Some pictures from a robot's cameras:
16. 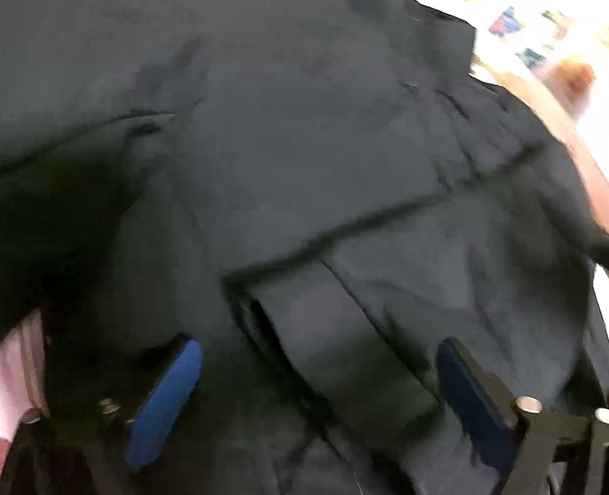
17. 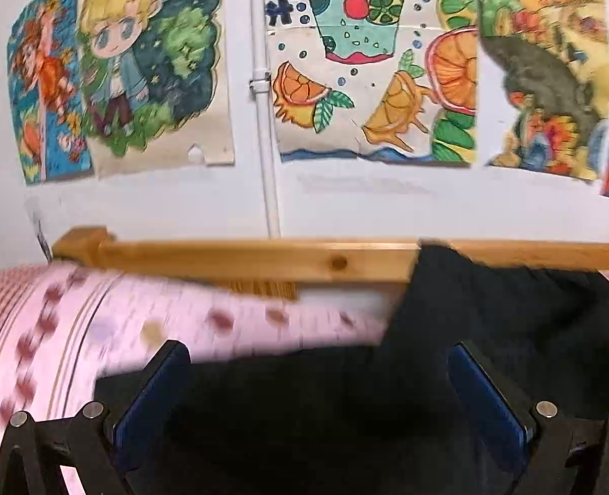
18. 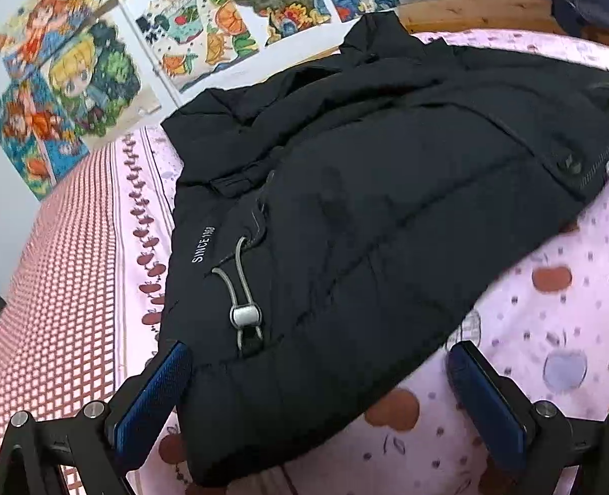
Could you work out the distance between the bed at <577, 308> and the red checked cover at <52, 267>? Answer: About 42.2 centimetres.
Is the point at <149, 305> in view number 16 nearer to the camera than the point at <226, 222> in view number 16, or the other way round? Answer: The point at <149, 305> in view number 16, I think.
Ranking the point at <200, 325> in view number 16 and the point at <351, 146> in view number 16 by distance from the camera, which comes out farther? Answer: The point at <351, 146> in view number 16, by depth.
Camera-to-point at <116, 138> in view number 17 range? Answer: I'd say 38.9 centimetres.
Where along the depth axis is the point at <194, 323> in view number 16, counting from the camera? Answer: Roughly 10.2 centimetres from the viewpoint.
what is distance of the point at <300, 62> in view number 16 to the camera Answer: Looks like 15.7 centimetres.
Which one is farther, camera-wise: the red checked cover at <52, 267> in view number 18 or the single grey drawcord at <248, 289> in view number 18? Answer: The red checked cover.
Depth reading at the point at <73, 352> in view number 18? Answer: 17.7 centimetres from the camera.
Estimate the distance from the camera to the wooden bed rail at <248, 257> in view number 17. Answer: About 39.8 centimetres.
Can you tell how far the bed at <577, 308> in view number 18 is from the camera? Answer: 8.9 centimetres.
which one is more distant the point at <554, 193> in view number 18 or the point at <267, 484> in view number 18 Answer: The point at <554, 193> in view number 18 is further away.
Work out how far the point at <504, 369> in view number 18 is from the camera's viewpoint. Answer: I'd estimate 9.1 centimetres.
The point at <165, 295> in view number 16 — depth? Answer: It's roughly 10.0 centimetres from the lens.
